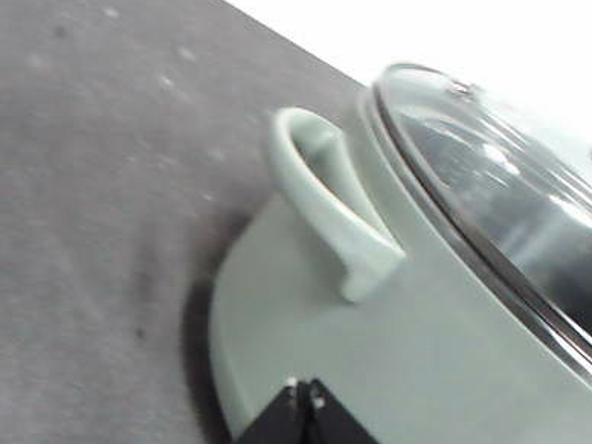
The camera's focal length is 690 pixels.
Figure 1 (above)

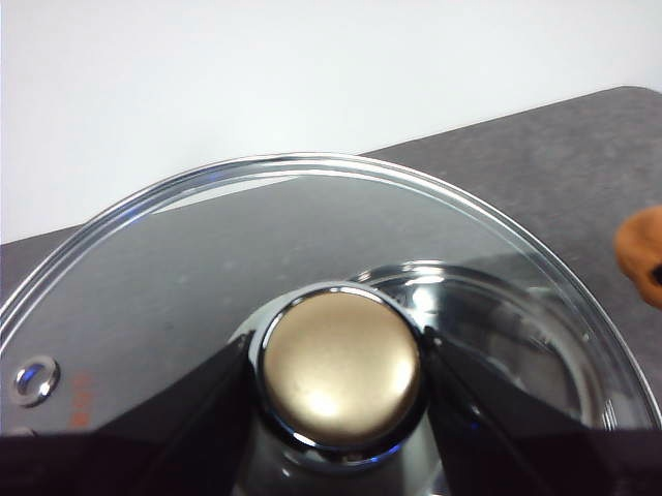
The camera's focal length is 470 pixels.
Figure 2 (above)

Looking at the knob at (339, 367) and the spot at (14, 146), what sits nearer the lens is the knob at (339, 367).
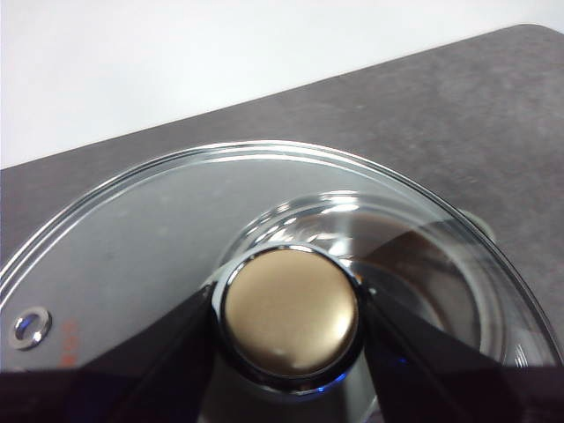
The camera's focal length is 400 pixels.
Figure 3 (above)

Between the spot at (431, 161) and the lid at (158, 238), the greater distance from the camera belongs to the spot at (431, 161).
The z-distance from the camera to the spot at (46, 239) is 18.0 cm.
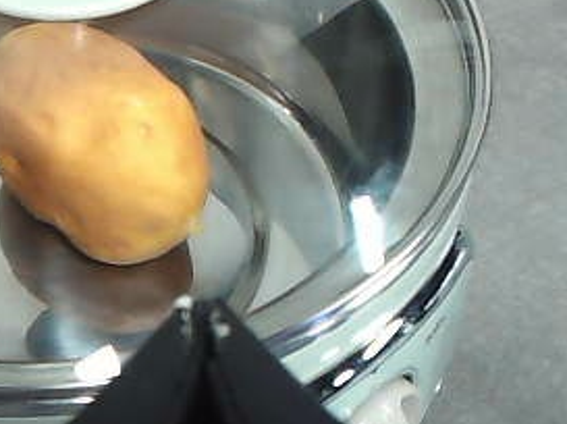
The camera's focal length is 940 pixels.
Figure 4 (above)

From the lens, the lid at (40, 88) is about 28.7 cm away.
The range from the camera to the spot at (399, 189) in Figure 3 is 20.0 cm.
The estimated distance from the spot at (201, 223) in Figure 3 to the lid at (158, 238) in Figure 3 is 2.0 cm.
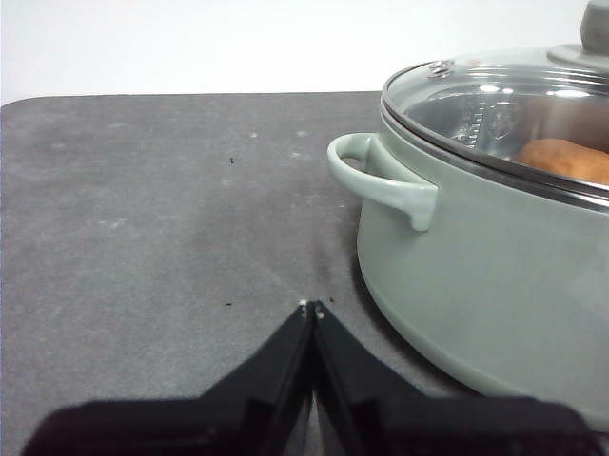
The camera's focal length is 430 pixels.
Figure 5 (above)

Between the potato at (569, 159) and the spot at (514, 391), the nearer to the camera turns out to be the spot at (514, 391).
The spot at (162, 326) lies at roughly 28.3 cm from the camera.
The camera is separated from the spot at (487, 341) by 20.2 cm.
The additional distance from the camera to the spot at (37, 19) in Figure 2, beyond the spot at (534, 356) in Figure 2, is 40.4 cm.
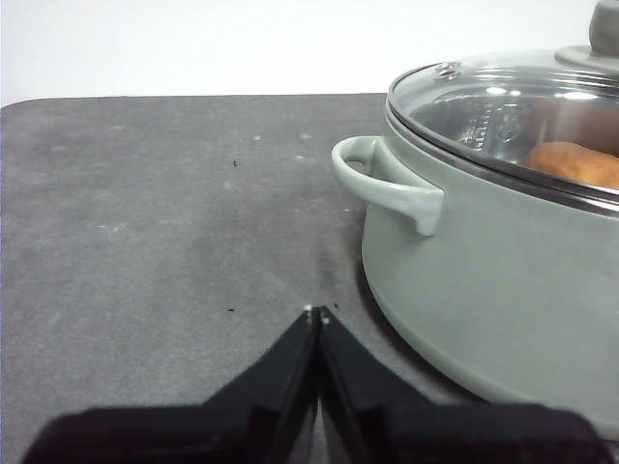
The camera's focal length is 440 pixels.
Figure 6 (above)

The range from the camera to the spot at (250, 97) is 72.3 cm.
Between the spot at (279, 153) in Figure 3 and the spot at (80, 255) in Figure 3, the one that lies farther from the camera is the spot at (279, 153) in Figure 3.
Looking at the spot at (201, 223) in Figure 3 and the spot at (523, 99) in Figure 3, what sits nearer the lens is the spot at (201, 223) in Figure 3.
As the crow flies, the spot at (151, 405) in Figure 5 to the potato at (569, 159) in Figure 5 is 27.7 cm.
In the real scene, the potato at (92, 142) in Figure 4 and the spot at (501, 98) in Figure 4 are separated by 24.2 cm, point to point.
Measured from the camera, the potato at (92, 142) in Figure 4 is 28.1 cm away.
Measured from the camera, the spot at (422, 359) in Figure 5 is 26.3 cm away.
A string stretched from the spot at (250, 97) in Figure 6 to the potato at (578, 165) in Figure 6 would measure 56.4 cm.
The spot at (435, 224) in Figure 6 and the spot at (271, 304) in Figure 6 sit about 14.6 cm from each other.
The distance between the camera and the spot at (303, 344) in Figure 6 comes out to 10.3 cm.
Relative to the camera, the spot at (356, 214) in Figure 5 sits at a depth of 40.7 cm.
